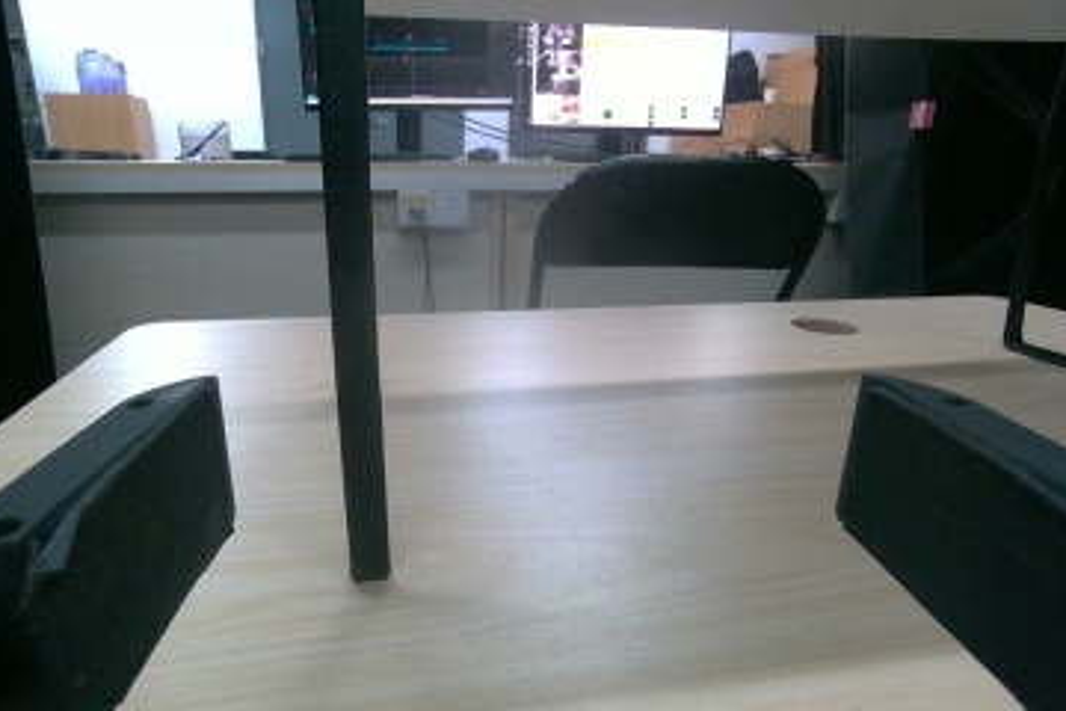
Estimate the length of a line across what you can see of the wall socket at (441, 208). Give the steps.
Real span ≈ 16.8 cm
Edge pixels: (398, 208), (469, 208)
Span in the image = 469 − 398 = 71 px
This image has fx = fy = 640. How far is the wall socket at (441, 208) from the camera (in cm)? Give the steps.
Depth = focal length × real span / span in the image = 640 × 16.8 / 71 = 151.4 cm
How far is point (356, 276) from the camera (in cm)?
17.8
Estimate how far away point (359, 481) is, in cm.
19.5
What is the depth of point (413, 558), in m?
0.22
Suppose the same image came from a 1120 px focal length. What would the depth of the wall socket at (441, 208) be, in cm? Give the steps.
Depth = focal length × real span / span in the image = 1120 × 16.8 / 71 = 265.0 cm
